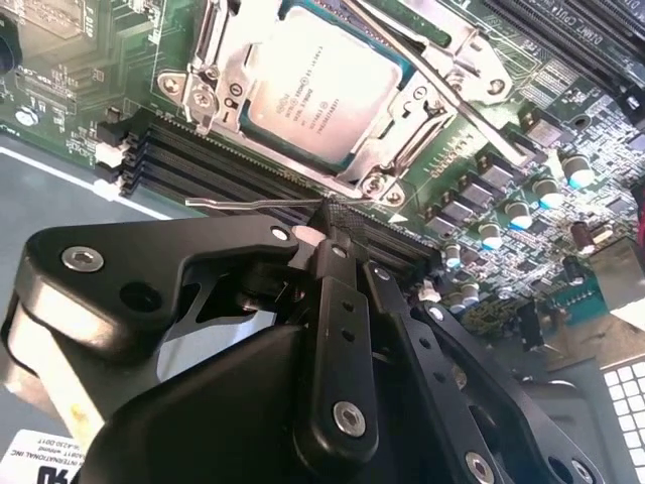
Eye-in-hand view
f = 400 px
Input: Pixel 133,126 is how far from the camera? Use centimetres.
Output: 14.5 centimetres
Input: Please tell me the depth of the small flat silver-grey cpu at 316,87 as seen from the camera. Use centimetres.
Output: 12.5 centimetres
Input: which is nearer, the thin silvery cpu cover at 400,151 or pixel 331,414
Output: pixel 331,414
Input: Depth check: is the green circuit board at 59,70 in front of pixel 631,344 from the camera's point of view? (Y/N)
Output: Y
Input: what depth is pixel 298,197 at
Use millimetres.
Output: 170 millimetres
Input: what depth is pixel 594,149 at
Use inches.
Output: 5.3 inches
